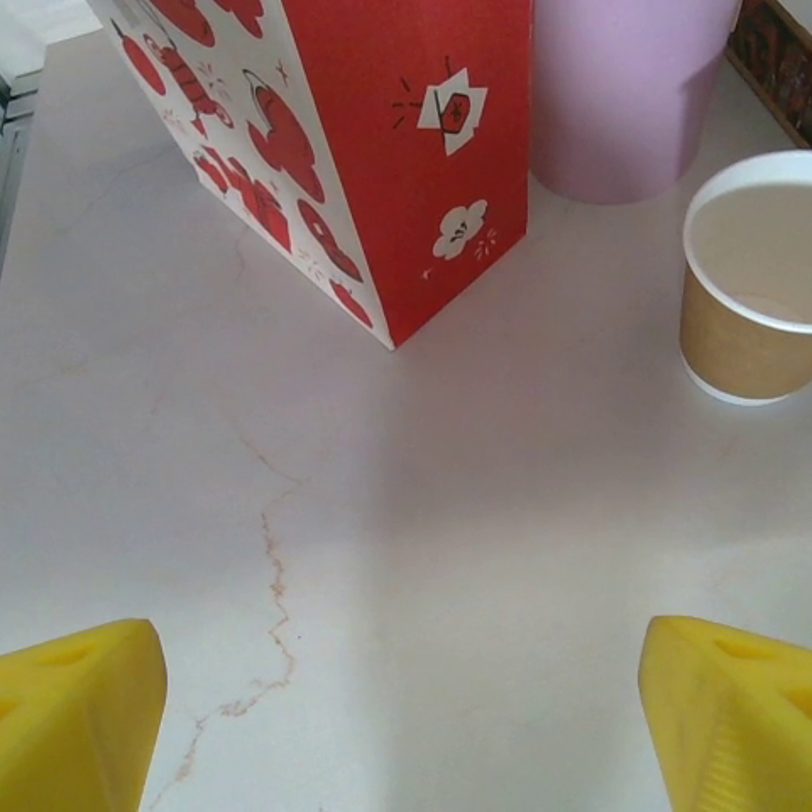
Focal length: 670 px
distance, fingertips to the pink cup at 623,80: 32 centimetres
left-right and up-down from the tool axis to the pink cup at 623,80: 11 centimetres right, then 8 centimetres up
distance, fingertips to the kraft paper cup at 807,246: 29 centimetres
